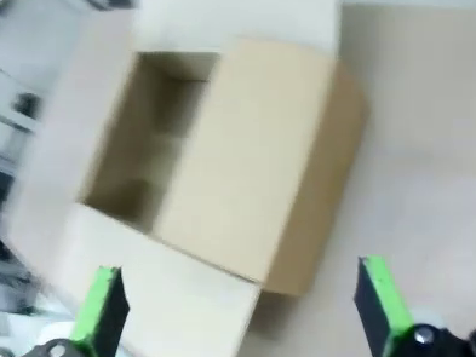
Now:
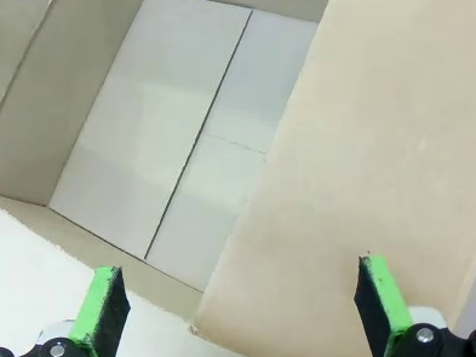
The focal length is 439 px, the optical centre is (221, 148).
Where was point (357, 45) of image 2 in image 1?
[227, 101]
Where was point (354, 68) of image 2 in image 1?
[225, 112]
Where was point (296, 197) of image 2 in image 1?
[199, 173]
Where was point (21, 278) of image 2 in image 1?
[98, 243]
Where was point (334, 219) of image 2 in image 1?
[215, 181]
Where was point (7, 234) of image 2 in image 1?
[93, 221]
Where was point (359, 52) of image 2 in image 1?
[227, 104]
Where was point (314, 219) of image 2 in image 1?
[206, 182]
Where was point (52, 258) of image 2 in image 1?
[114, 228]
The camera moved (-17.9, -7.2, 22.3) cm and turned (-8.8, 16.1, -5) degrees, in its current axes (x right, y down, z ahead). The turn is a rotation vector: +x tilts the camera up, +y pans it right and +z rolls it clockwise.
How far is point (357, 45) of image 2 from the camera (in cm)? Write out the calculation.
In image 1: (227, 101)
Lens distortion: too large to triangulate
Estimated depth ≈ 20.6 cm
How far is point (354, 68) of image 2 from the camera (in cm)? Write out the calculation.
In image 1: (225, 112)
Lens distortion: too large to triangulate
Estimated depth ≈ 20.5 cm
